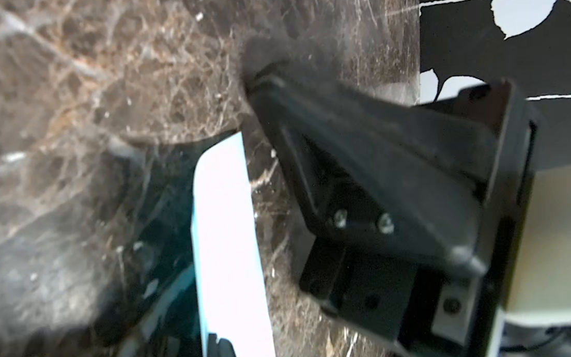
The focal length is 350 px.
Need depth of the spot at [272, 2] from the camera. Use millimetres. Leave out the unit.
137
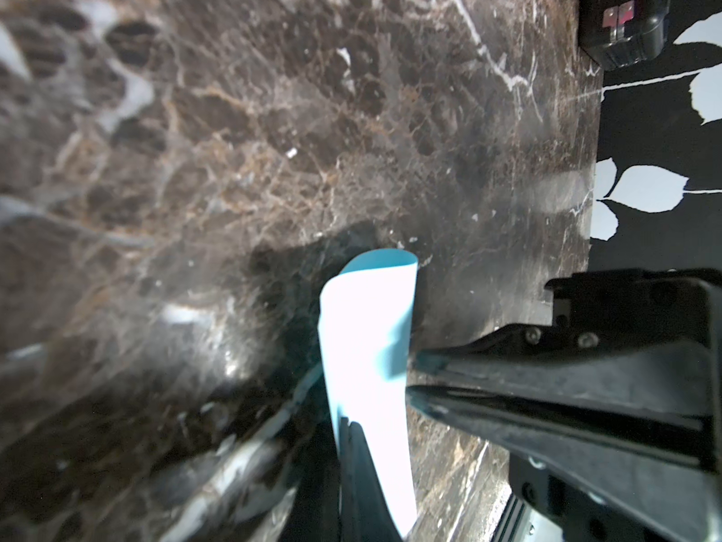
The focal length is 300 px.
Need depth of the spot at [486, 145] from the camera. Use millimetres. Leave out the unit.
174
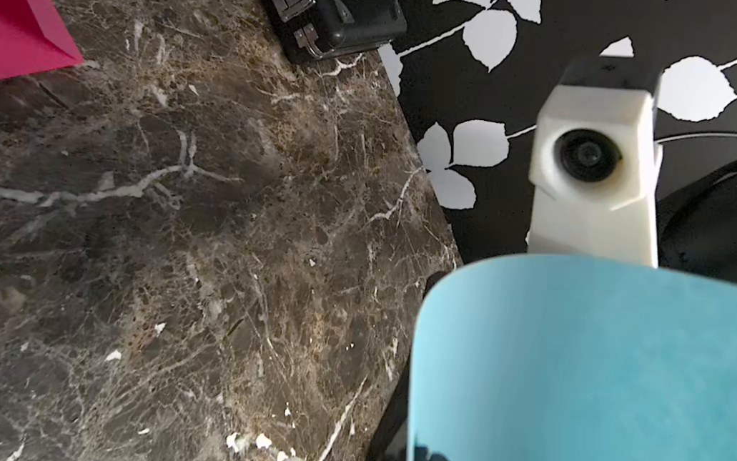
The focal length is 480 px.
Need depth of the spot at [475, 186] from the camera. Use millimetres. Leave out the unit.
751
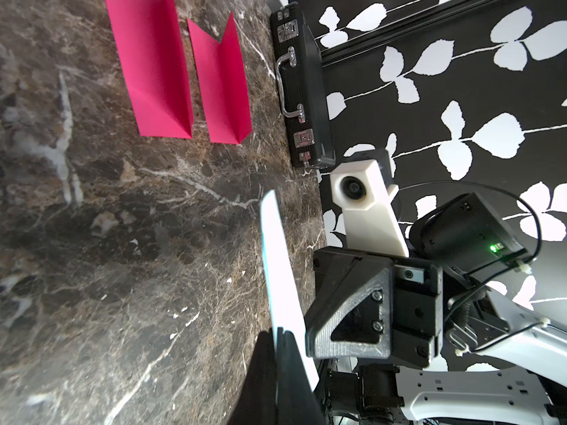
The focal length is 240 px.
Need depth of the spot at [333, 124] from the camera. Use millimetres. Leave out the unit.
759
